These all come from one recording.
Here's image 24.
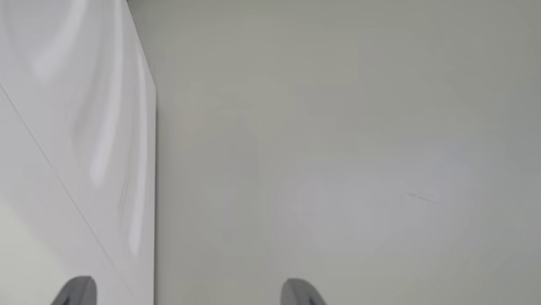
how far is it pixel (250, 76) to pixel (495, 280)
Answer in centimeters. 39.2 cm
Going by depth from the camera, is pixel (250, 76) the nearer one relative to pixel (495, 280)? nope
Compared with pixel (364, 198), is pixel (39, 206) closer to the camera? yep
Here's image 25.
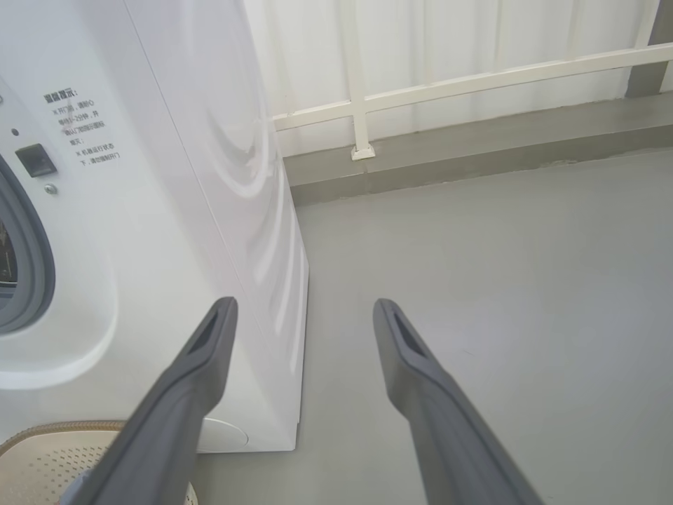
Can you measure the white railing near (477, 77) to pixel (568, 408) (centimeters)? 79.6 cm
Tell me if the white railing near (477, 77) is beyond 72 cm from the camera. yep
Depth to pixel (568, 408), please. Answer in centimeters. 48.1 cm
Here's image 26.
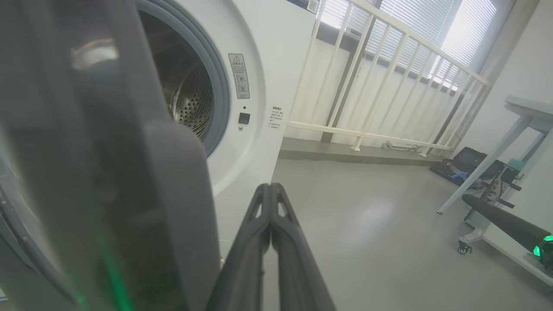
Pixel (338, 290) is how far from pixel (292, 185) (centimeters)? 55.5 cm
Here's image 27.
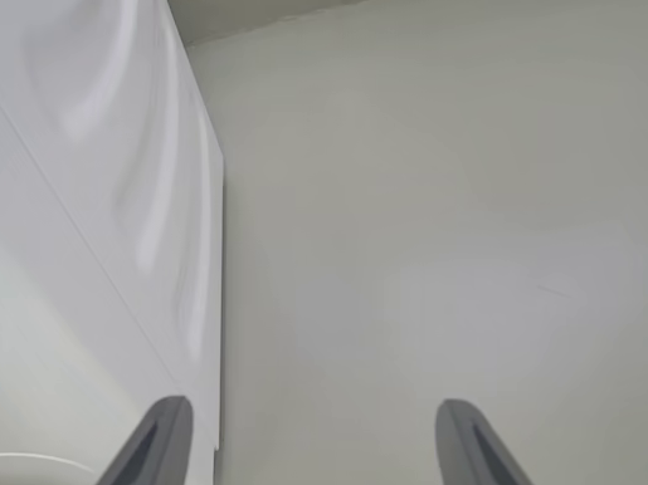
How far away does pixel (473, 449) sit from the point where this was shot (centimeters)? 8.3 cm
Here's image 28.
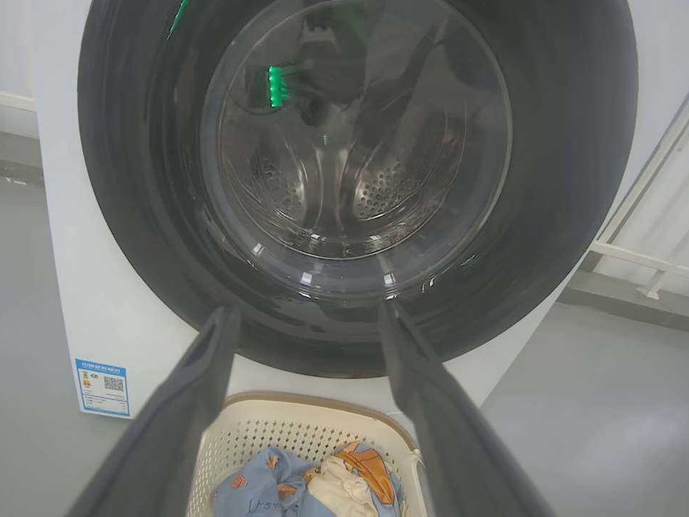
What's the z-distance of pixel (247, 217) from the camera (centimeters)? 37.4 cm
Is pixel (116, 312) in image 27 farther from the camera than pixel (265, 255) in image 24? nope
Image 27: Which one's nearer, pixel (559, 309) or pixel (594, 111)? pixel (559, 309)
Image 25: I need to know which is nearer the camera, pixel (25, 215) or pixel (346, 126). pixel (25, 215)
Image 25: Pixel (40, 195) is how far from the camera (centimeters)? 23.0 cm
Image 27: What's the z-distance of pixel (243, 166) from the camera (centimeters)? 69.7 cm
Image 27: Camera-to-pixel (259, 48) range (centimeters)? 87.8 cm
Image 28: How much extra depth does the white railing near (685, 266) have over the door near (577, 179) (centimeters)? 99.4 cm
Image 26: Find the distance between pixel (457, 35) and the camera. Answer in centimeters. 156.3 cm
